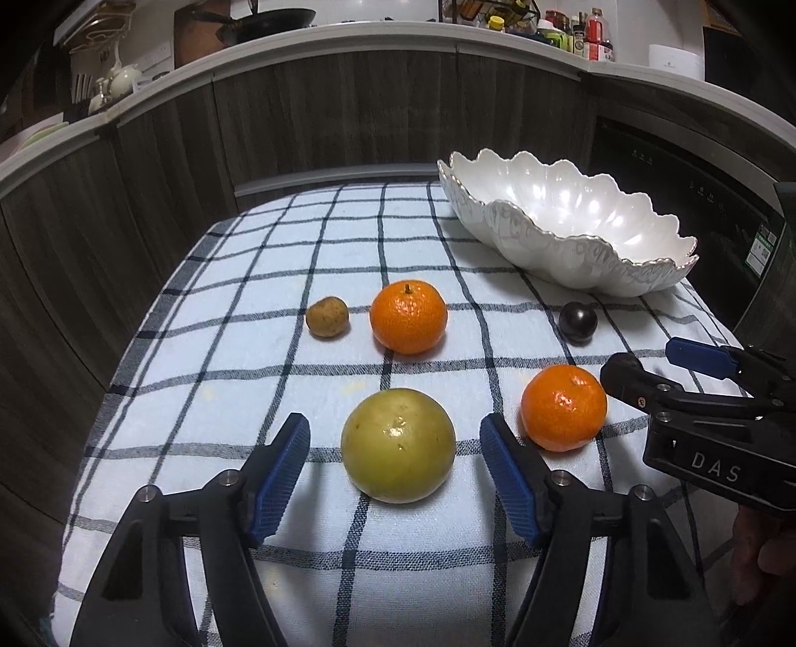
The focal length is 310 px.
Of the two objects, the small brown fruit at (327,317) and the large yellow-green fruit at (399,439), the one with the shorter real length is the small brown fruit.
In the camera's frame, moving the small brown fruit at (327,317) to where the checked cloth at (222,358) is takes 7.4 cm to the left, 2.6 cm down and 0.3 cm back.
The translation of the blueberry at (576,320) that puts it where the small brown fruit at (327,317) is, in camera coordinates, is 16.4 cm to the left, 0.0 cm up and 0.3 cm forward.
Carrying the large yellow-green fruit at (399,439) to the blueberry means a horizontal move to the right in the frame.
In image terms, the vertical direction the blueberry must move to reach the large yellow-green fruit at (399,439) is down.
